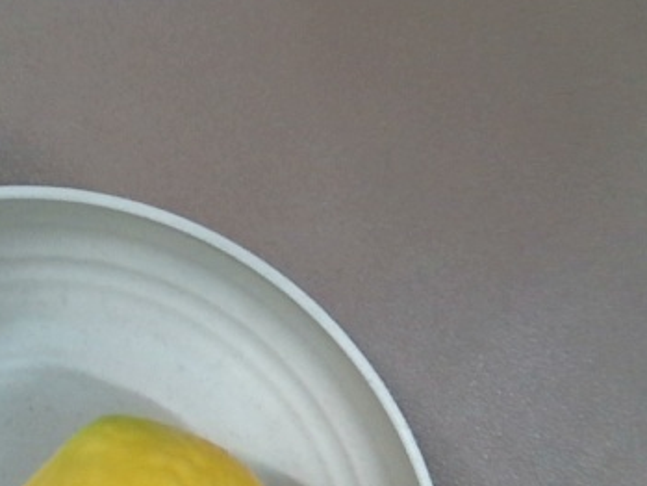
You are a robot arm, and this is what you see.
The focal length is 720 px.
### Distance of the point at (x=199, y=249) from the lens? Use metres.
Somewhere near 0.168m.

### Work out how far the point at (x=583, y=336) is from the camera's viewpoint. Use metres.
The depth is 0.196m.

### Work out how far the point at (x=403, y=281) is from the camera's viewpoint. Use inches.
7.6in or so.

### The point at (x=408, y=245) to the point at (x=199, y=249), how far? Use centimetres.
Around 5.7cm.

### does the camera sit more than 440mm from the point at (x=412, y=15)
Nope

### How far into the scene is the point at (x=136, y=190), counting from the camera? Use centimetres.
Roughly 18.6cm.

